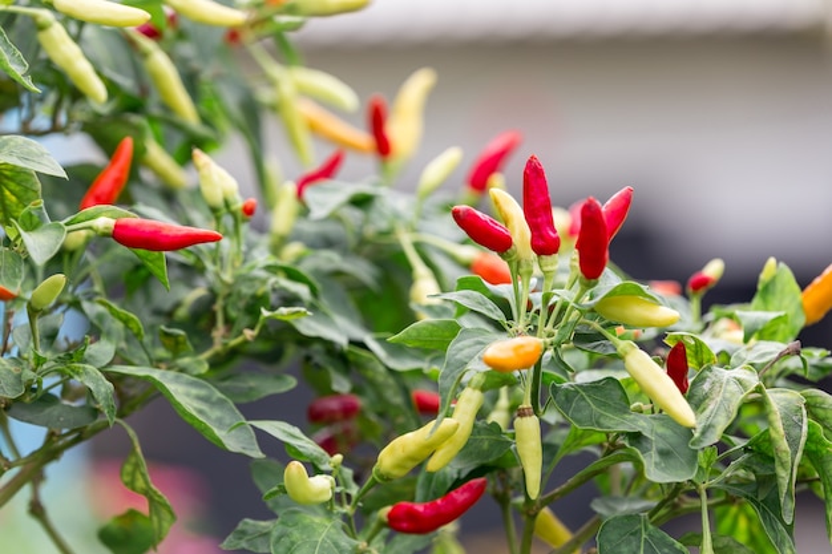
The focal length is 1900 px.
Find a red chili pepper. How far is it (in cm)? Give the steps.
Pixel: (160, 234)
Edge pixels: (113, 231), (221, 238)
Apparent size = sqrt((221 - 113)^2 + (238 - 231)^2) = 108 px
Physical size ≈ 3.9 cm
Depth = focal length * physical size / apparent size = 1900 * 3.9 / 108 = 68.6 cm
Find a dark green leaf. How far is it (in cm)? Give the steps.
Pixel: (200, 407)
Edge pixels: (112, 366), (262, 453)
Apparent size = sqrt((262 - 112)^2 + (453 - 366)^2) = 173 px
Physical size ≈ 6.5 cm
Depth = focal length * physical size / apparent size = 1900 * 6.5 / 173 = 71.4 cm
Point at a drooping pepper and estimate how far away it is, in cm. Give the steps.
Pixel: (435, 509)
Edge pixels: (390, 526), (484, 490)
Apparent size = sqrt((484 - 390)^2 + (526 - 490)^2) = 101 px
Physical size ≈ 3.8 cm
Depth = focal length * physical size / apparent size = 1900 * 3.8 / 101 = 71.5 cm
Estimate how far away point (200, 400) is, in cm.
71.3
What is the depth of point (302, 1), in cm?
86.3
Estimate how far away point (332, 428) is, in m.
0.916
